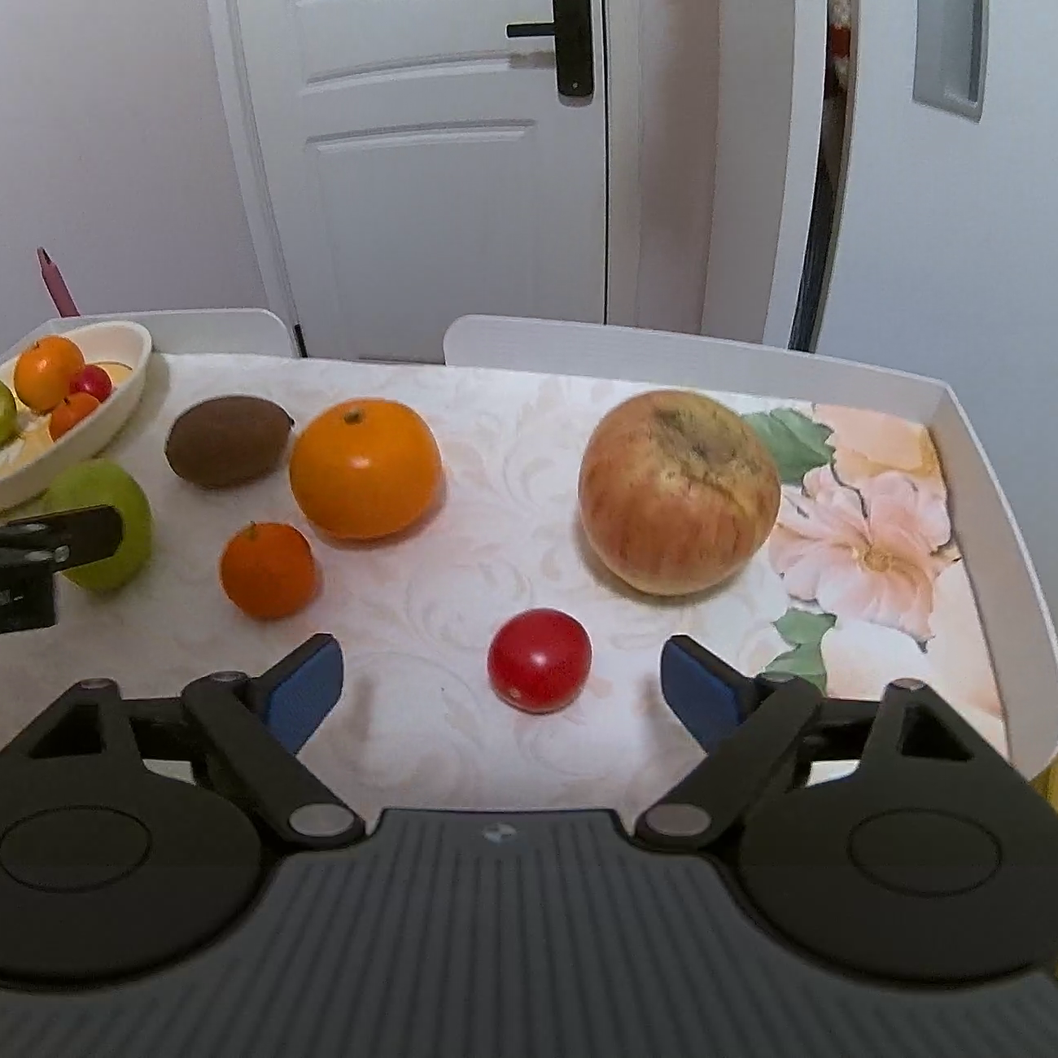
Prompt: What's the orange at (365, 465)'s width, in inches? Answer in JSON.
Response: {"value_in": 2.4}

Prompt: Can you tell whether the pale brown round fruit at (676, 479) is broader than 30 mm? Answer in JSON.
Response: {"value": true}

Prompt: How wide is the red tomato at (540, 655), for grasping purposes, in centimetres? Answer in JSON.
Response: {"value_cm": 3.2}

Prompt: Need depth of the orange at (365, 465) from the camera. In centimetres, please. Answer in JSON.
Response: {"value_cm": 22.1}

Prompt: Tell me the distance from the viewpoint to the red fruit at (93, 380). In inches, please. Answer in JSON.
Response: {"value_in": 13.0}

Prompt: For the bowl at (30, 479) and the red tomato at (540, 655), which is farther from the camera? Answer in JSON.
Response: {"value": "bowl"}

